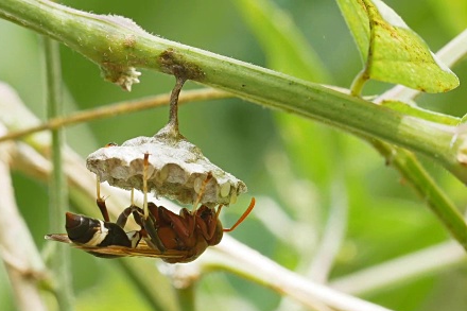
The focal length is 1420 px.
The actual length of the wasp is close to 2 cm.
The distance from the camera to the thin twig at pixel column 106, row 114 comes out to 15 cm.
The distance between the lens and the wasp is 14 cm.
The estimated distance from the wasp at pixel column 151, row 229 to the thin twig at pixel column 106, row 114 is 2 cm.
